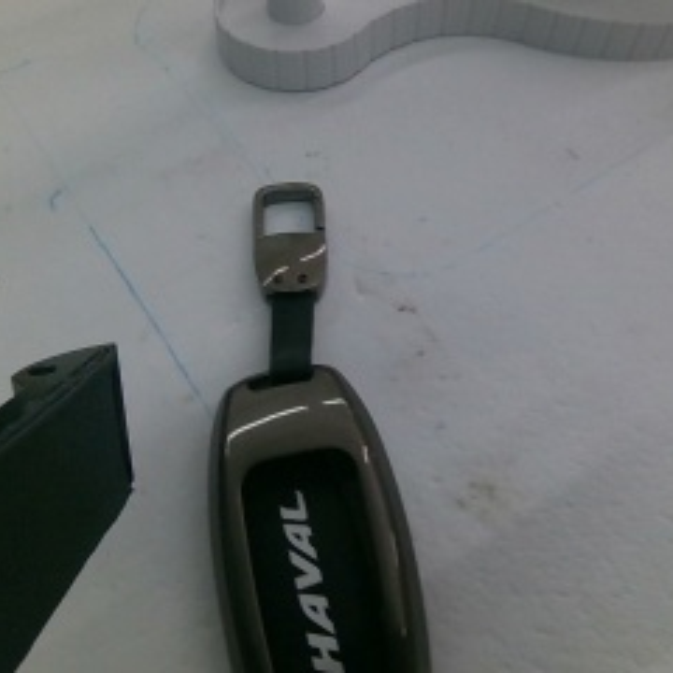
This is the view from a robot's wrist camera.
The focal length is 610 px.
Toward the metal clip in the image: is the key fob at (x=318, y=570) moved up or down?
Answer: up
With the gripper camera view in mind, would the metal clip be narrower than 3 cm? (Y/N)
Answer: Y
